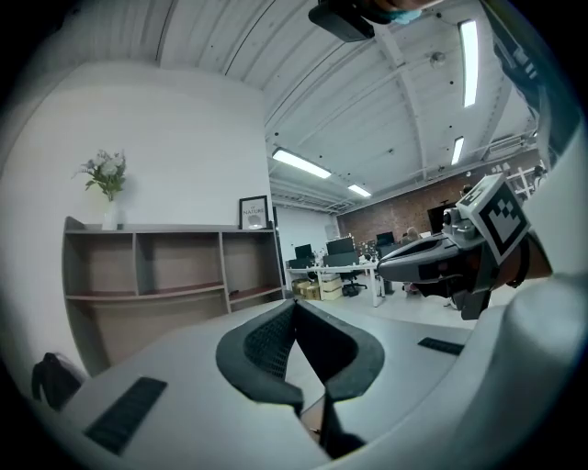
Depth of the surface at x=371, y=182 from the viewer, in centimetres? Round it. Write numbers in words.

Three hundred ninety-four centimetres

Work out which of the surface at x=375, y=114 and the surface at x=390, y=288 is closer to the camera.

The surface at x=375, y=114

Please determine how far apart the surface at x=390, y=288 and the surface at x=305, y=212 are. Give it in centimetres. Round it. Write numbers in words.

Three hundred fifty-six centimetres

